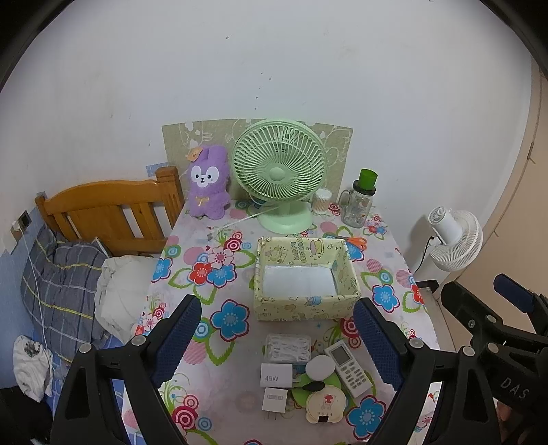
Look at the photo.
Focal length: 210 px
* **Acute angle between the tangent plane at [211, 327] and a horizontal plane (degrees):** 0
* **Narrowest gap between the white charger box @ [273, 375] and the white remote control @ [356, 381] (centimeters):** 7.2
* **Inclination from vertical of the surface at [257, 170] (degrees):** 6
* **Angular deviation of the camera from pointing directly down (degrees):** 50
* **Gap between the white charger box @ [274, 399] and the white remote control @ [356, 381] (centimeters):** 10.3
